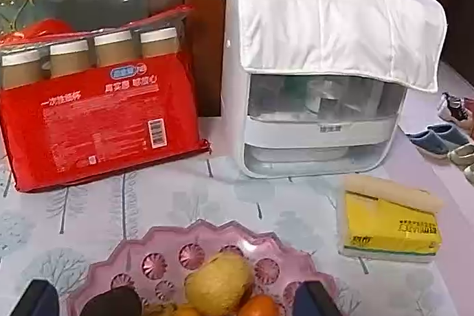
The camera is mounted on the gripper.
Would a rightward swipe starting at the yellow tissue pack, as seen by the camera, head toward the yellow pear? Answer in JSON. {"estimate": "no"}
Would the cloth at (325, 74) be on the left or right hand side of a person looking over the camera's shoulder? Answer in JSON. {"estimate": "right"}
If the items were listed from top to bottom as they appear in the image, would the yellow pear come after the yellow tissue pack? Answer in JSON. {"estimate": "yes"}
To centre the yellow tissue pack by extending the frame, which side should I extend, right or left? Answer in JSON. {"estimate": "right"}
